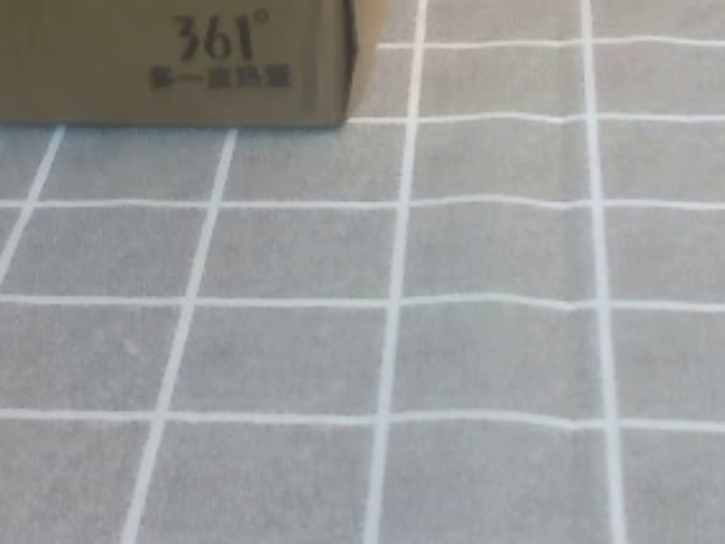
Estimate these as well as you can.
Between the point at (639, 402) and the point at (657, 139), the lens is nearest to the point at (639, 402).
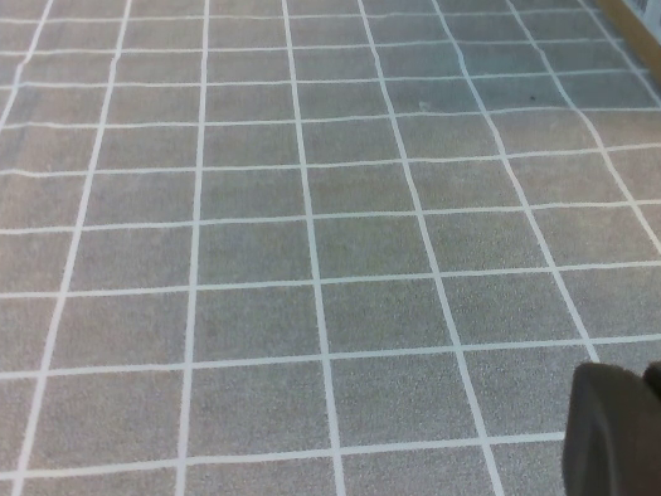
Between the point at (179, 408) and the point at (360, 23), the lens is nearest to the point at (179, 408).
